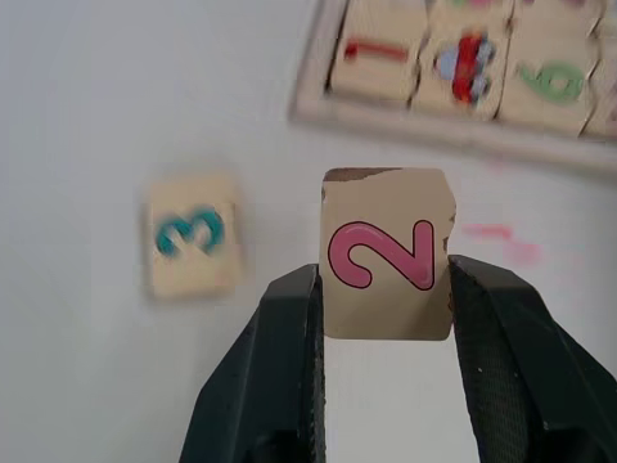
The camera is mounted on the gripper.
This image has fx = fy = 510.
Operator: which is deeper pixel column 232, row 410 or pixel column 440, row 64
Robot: The farther one is pixel column 440, row 64.
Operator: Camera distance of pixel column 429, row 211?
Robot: Roughly 4 inches from the viewpoint.
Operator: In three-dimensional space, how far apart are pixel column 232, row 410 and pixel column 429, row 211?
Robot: Looks like 2 inches.
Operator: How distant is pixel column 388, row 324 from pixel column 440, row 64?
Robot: My estimate is 4 inches.
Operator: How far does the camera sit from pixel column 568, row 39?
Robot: Roughly 6 inches.
